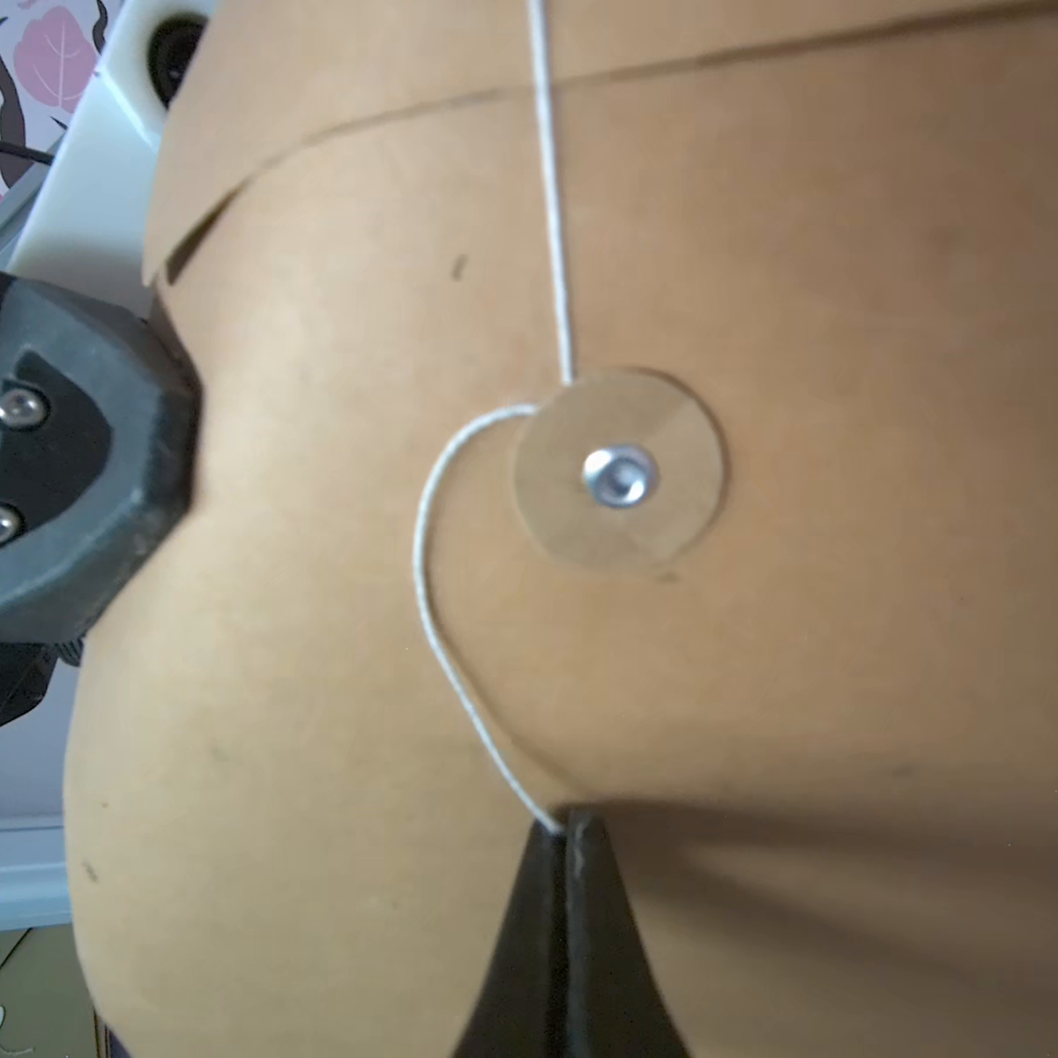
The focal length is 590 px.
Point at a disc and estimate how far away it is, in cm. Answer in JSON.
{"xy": [620, 474], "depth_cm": 7.3}
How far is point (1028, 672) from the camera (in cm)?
7.2
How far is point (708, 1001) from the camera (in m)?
0.10
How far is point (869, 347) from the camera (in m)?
0.07
